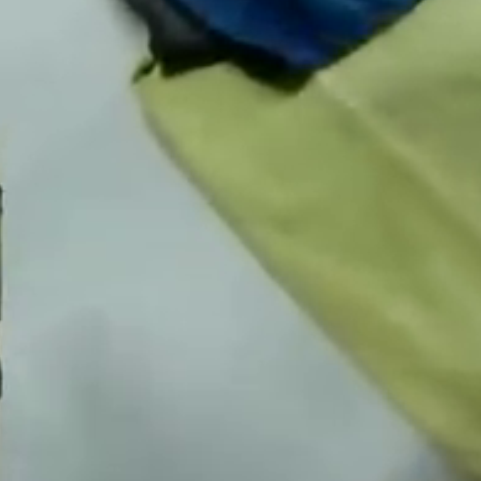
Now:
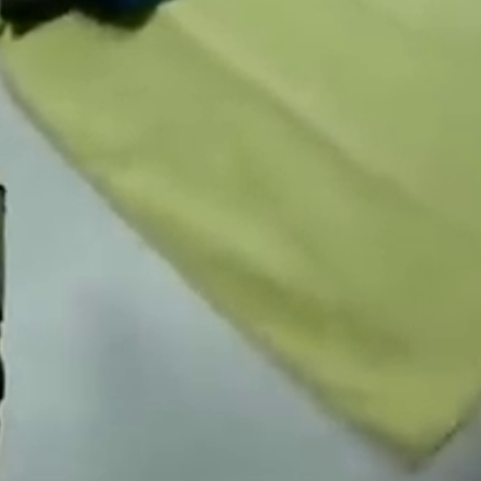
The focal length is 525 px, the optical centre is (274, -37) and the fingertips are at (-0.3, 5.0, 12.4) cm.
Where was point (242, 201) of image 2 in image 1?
[393, 278]
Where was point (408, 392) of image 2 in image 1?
out of view
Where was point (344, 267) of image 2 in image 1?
[476, 345]
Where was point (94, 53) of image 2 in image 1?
[247, 111]
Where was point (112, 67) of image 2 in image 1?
[266, 130]
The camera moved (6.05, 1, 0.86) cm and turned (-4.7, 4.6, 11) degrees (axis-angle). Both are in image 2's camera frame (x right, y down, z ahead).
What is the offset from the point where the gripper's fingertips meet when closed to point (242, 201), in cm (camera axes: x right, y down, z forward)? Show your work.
In image 1: (393, 278)
Lens distortion: too large to triangulate
Estimated depth ≈ 16.7 cm
Right of the camera ≈ -1.1 cm
Down from the camera ≈ 8.1 cm
From the fingertips = (right, down, depth) - fingertips = (-1.1, 8.1, 16.7) - (-0.3, 5.0, 12.4) = (-0.8, 3.1, 4.3) cm
Between the fingers? no
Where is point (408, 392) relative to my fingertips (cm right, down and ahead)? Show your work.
In image 1: out of view, so can't triangulate
Estimated depth ≈ 11.3 cm
Right of the camera ≈ 4.0 cm
Down from the camera ≈ 12.7 cm
From the fingertips = (right, down, depth) - fingertips = (4.0, 12.7, 11.3) - (-0.3, 5.0, 12.4) = (4.3, 7.7, -1.1) cm
Between the fingers? no
